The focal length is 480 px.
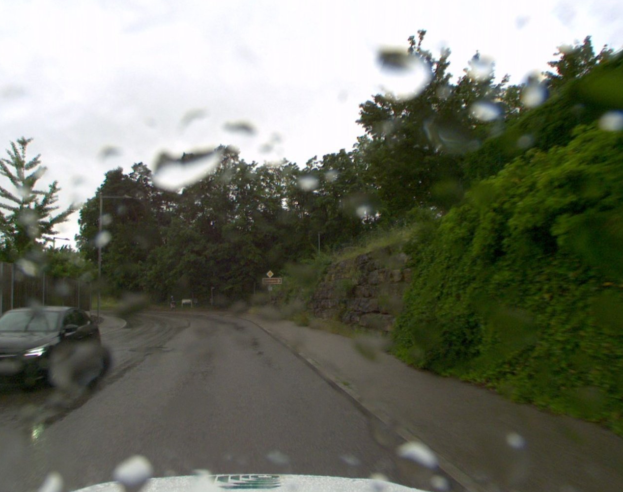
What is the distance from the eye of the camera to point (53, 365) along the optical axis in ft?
25.9

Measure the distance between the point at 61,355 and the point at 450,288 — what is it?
7746mm

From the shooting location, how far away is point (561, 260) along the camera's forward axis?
7248 millimetres

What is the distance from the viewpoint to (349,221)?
49968 mm

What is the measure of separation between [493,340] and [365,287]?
9461 mm

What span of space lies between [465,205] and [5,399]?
31.3ft

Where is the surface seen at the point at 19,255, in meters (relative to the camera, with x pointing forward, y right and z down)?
(22.43, -15.03, 0.40)

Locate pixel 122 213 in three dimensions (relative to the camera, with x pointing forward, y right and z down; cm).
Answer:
(6803, -2843, -489)

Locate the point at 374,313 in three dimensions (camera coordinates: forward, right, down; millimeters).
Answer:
(15904, 1895, 2193)

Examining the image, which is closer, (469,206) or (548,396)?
(548,396)

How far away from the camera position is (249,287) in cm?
5573

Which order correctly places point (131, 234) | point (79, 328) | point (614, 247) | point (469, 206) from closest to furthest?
point (614, 247) → point (79, 328) → point (469, 206) → point (131, 234)

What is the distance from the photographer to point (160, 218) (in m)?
70.2

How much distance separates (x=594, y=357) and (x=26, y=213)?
82.4 feet

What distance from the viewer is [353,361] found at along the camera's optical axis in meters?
10.4

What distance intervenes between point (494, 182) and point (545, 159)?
79 centimetres

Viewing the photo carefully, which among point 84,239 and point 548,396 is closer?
point 548,396

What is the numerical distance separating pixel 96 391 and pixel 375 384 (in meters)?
4.60

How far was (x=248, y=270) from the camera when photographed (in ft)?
180

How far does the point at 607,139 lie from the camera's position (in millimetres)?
6096

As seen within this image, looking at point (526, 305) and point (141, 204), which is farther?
point (141, 204)

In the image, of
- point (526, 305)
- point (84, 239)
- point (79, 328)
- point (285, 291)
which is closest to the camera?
point (526, 305)

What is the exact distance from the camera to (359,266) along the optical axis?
19137 mm
